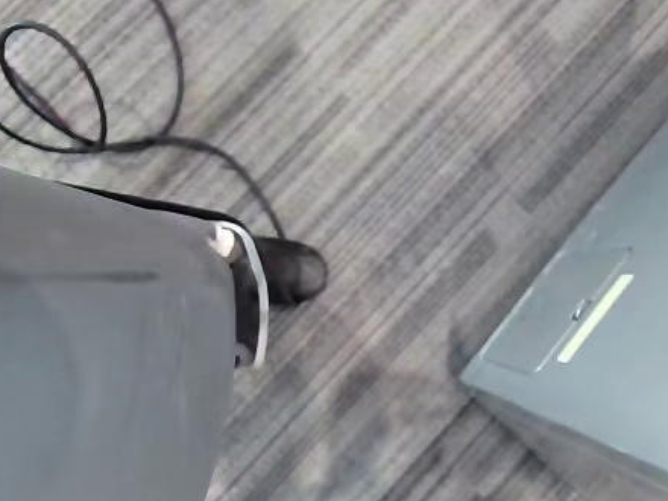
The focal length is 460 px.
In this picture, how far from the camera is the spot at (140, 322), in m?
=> 0.099 m.
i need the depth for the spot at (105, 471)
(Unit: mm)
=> 86 mm.
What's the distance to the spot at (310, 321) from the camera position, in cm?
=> 57.8 cm.
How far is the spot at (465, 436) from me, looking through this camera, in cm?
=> 58.3 cm.
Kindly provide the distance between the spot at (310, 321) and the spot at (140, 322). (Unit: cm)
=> 48.5 cm.
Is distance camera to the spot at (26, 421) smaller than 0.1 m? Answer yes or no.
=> Yes.
